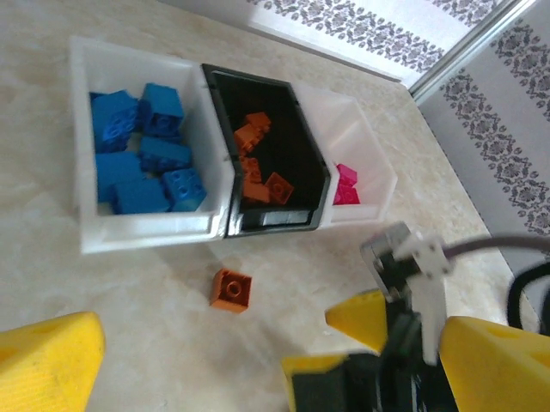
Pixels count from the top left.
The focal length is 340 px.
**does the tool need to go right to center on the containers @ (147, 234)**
Nope.

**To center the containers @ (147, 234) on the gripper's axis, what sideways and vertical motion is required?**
Shift 103 millimeters to the left and 70 millimeters down.

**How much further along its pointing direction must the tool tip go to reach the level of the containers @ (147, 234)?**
172 millimeters ahead.

